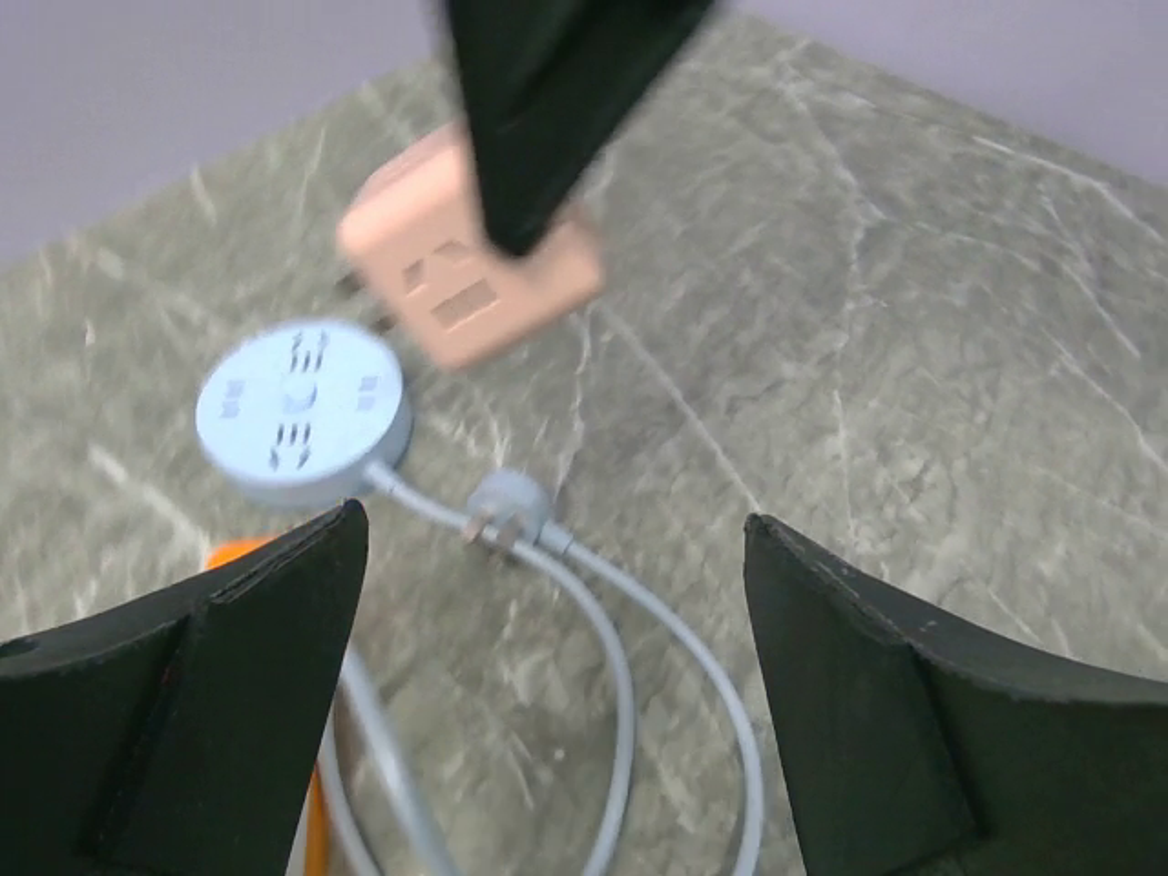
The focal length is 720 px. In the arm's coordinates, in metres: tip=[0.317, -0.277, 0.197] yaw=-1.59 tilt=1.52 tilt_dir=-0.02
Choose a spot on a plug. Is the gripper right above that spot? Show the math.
Plug: at (468, 302)
Going straight down, the gripper lands at: (556, 746)
Offset right in the picture ≈ -0.027 m
Offset up in the picture ≈ 0.076 m
Picture right, in the arm's axes = (cos(yaw), sin(yaw)) = (cos(-1.59), sin(-1.59)) = (-0.019, -1.000)
Picture up, in the arm's axes = (-sin(yaw), cos(yaw)) = (1.000, -0.019)
Move = offset right × picture right + offset up × picture up = -0.027 × (-0.019, -1.000) + 0.076 × (1.000, -0.019) = (0.077, 0.026) m
New position = tip + move = (0.317, -0.277) + (0.077, 0.026) = (0.394, -0.251) m
Length of the move = √(0.077² + 0.026²) = 0.081 m
Lined up (within 0.02 m)? 0.081 ≥ 0.02, so no
